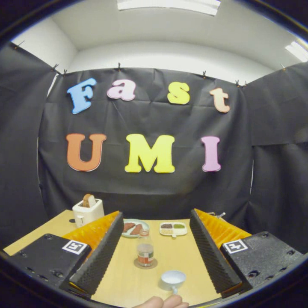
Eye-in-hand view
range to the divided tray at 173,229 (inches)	27.0
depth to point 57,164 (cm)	85.0
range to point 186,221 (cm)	80.9
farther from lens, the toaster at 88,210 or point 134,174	point 134,174
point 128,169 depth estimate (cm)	92.1
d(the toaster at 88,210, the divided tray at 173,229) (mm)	496
